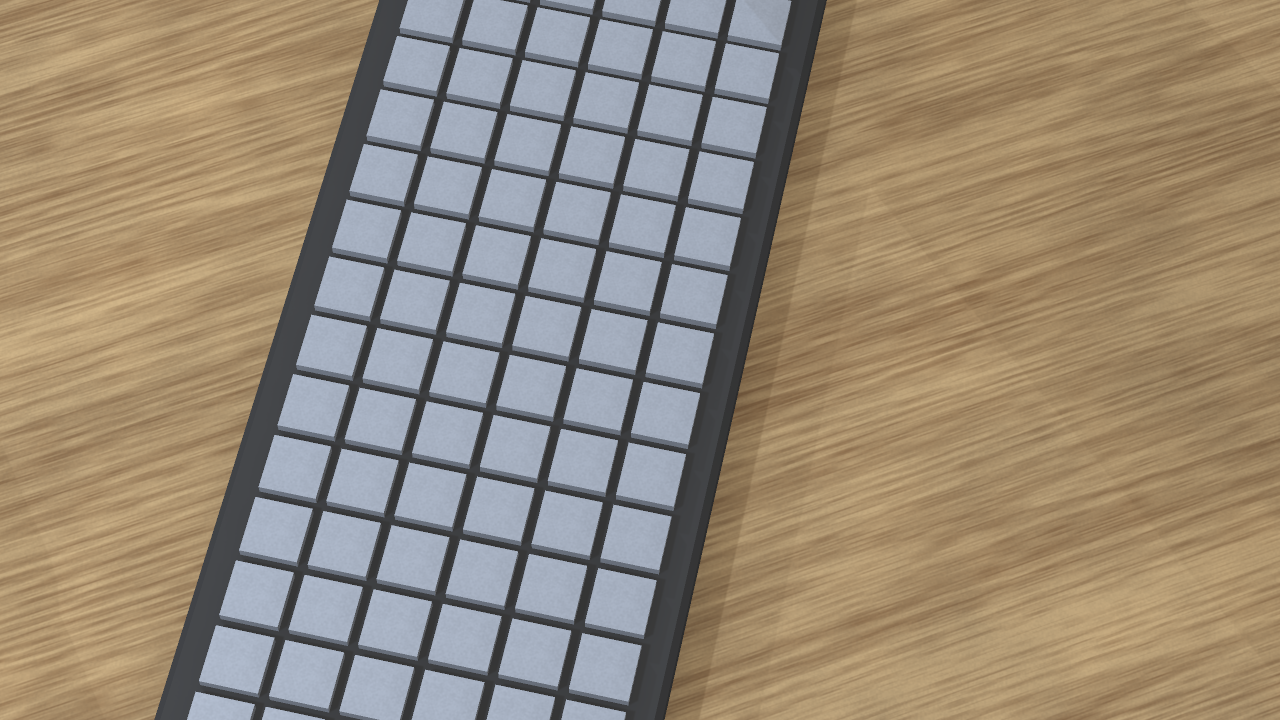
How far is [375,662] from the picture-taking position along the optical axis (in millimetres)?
732

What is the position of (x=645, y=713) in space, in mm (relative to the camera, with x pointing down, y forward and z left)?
(93, 730, -1)

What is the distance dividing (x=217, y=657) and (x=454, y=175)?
0.519 feet

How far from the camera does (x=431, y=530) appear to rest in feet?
2.469

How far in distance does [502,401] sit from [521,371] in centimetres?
1.1

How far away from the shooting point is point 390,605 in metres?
0.740

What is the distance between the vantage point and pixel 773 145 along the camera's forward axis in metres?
0.809

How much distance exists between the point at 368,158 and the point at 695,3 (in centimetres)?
10.9

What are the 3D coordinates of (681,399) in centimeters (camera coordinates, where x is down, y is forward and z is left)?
(1.1, 76.8, -1.1)

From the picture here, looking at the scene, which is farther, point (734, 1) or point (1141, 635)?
point (734, 1)

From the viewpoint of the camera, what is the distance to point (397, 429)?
76.3 centimetres

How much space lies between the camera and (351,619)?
0.738 meters

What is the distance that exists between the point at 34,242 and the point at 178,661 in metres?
0.145

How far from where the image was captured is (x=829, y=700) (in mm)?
747

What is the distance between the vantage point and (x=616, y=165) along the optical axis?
801 mm

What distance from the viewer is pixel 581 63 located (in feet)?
2.691

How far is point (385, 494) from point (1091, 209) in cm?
22.6

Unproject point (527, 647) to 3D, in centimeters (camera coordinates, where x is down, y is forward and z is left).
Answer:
(7.6, 73.5, 3.0)

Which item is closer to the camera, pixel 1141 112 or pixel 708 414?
pixel 708 414

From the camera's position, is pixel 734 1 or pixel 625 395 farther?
pixel 734 1

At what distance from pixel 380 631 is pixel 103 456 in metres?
0.101
